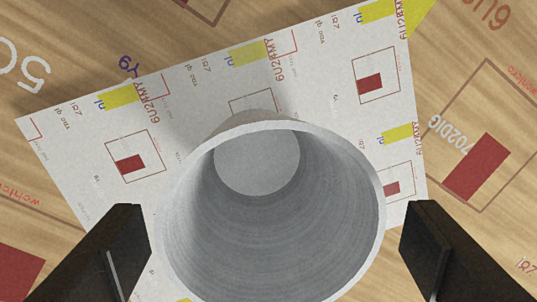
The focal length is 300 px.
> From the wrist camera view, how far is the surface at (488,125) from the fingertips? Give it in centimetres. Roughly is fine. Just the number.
20
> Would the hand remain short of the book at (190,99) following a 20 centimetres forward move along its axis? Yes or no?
No.
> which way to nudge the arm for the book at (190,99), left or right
left
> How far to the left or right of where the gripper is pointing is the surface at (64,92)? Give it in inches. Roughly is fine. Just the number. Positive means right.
-5
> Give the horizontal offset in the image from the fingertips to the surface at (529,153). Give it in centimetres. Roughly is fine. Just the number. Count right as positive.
+19
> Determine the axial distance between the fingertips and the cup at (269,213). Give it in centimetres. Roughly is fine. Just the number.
7
